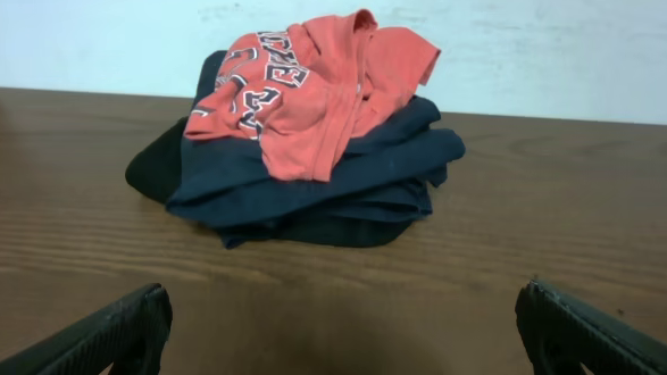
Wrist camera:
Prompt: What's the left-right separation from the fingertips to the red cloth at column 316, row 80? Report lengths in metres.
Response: 0.029 m left or so.

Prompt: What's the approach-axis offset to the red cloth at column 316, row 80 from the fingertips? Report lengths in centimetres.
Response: I'd say 29.8 cm.

